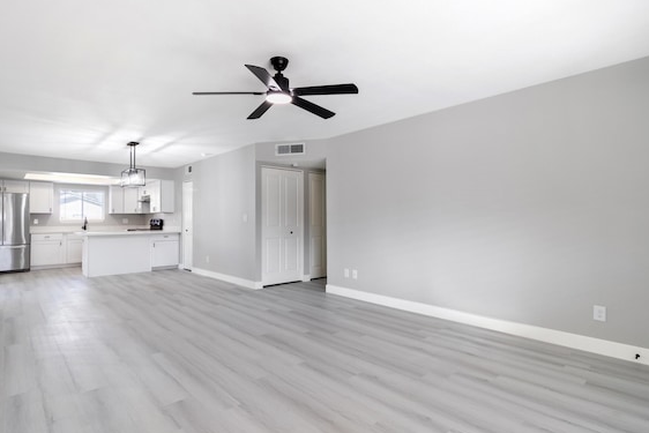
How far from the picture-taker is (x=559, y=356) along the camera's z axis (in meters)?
3.06

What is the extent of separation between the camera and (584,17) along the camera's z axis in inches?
94.3

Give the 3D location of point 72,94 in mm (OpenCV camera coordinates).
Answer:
(-2646, -1279, 3525)

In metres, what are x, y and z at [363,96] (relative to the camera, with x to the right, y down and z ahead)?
(0.41, -1.29, 3.76)

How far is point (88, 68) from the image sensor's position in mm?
2969

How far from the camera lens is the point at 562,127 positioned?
3.37m

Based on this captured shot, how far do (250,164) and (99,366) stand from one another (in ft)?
13.2

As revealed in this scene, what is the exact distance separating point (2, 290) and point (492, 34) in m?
7.70

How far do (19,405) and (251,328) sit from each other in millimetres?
1989

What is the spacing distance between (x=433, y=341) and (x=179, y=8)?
11.3 feet

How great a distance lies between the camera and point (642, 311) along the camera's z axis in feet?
9.70

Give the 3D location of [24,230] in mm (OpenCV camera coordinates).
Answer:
(-6874, 320, 7609)

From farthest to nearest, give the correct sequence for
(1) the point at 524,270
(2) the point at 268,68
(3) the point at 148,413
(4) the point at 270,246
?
1. (4) the point at 270,246
2. (1) the point at 524,270
3. (2) the point at 268,68
4. (3) the point at 148,413

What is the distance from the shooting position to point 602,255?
10.3 ft

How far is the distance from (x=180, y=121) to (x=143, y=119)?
450 millimetres

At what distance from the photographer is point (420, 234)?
4.40 meters

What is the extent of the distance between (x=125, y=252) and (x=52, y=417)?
5.95 m

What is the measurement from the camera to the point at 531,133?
355 centimetres

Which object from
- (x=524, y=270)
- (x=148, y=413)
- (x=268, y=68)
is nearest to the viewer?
(x=148, y=413)

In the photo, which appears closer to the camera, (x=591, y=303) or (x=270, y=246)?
(x=591, y=303)

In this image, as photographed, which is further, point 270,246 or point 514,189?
point 270,246

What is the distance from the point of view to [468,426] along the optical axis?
6.51 feet

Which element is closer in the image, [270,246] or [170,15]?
[170,15]
